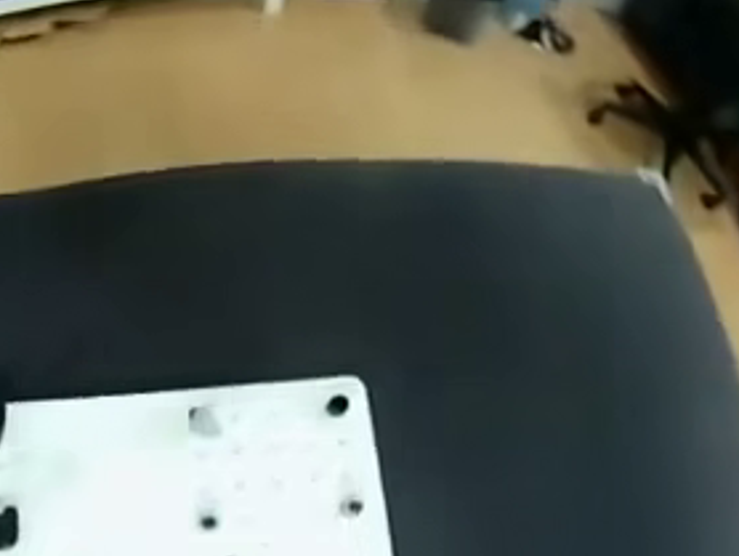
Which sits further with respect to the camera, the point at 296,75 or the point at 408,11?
the point at 408,11

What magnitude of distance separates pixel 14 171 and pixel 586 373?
141.6 cm

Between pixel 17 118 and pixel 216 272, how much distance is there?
1401mm

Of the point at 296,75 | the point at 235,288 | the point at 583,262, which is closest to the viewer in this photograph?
the point at 235,288

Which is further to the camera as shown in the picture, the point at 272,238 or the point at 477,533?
the point at 272,238

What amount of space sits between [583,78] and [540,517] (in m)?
2.152

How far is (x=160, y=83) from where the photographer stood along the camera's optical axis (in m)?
1.515

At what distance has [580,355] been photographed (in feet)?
1.320

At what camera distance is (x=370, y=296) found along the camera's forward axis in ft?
1.252

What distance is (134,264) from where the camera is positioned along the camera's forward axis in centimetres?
35.4

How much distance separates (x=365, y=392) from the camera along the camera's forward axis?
342mm

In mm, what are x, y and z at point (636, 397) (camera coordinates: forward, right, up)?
(397, 211, -80)

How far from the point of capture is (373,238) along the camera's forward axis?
408 millimetres

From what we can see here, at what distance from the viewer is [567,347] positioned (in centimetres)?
40.2

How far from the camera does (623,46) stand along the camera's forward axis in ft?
7.881

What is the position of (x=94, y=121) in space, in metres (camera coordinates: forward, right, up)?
(1.392, -0.727, 0.466)

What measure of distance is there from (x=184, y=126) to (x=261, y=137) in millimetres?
211

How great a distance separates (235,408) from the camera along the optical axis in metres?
0.311

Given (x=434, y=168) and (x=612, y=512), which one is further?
(x=434, y=168)

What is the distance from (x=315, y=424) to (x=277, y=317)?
0.076m

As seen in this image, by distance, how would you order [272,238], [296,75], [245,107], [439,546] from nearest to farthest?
1. [439,546]
2. [272,238]
3. [245,107]
4. [296,75]

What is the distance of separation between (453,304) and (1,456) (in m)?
0.310

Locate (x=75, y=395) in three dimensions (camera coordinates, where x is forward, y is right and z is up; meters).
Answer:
(0.298, -0.174, -0.067)
